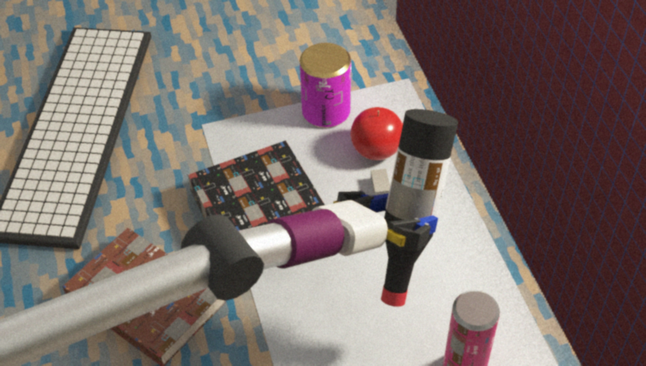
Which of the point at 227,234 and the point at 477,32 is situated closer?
the point at 227,234

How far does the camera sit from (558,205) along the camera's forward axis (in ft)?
5.54

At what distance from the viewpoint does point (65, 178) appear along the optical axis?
1330mm

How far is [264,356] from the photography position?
3.809ft

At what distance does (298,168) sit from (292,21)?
0.36 m

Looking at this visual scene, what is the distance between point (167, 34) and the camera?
5.090ft

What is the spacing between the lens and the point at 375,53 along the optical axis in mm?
1513

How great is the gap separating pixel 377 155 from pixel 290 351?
319mm

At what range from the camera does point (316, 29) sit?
5.098ft

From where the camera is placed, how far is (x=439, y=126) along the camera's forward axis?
1017mm

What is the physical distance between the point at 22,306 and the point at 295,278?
354 mm

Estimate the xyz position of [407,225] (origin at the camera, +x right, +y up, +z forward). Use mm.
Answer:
(92, -46, 1022)

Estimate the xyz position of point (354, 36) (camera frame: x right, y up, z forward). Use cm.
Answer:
(5.2, 23.9, 154.0)

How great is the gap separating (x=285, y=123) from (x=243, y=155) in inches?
4.64

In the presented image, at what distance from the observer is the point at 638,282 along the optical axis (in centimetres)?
146.5

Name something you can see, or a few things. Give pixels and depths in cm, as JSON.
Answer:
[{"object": "can", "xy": [471, 329], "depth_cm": 103.0}, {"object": "block", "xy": [379, 181], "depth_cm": 131.3}]

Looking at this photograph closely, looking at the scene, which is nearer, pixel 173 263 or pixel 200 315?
pixel 173 263
